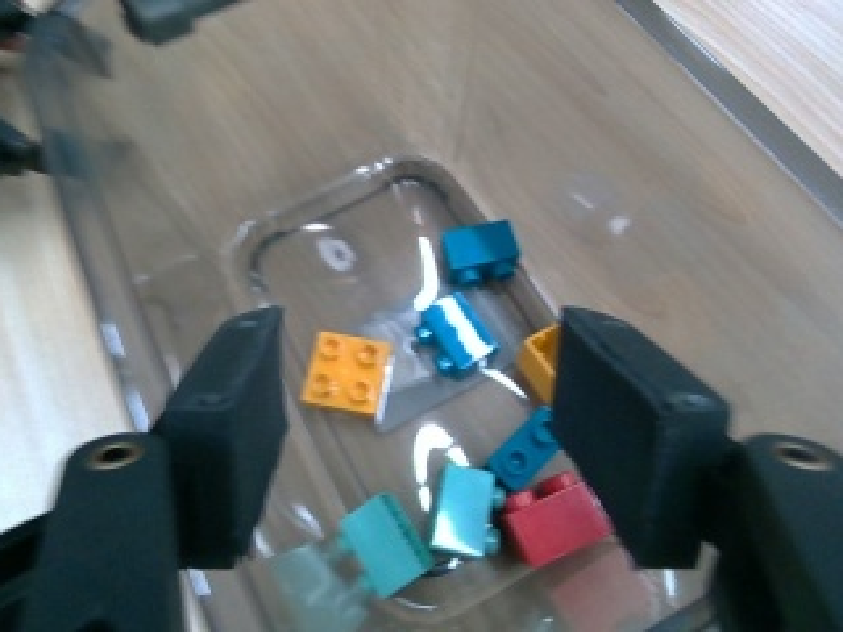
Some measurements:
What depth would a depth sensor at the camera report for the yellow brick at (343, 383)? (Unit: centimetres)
It's 23.8 cm away.
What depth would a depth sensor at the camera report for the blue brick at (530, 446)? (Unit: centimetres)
It's 21.3 cm away.
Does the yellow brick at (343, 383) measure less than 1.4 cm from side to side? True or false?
False
